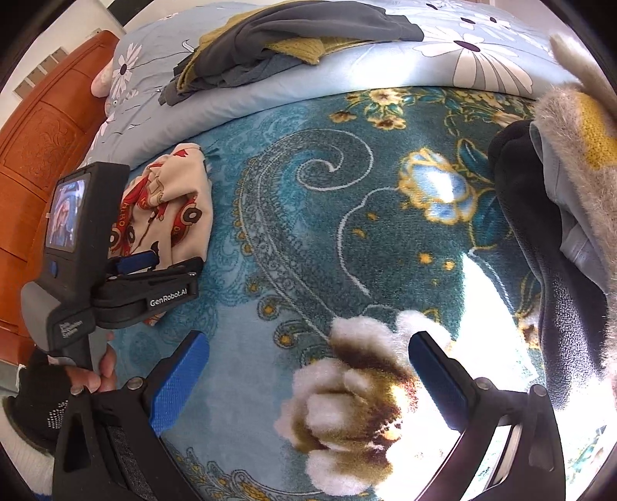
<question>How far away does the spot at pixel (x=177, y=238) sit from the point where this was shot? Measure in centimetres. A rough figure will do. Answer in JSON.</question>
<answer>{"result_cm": 22}</answer>
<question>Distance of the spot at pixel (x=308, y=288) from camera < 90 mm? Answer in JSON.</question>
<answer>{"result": false}</answer>
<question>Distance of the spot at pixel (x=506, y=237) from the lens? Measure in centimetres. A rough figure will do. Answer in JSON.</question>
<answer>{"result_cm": 14}</answer>
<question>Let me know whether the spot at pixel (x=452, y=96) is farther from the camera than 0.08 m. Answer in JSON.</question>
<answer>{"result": true}</answer>
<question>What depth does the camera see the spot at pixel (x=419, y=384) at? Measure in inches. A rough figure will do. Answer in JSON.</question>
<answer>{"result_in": 5}</answer>
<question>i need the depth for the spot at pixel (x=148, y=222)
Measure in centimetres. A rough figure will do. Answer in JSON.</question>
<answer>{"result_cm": 22}</answer>
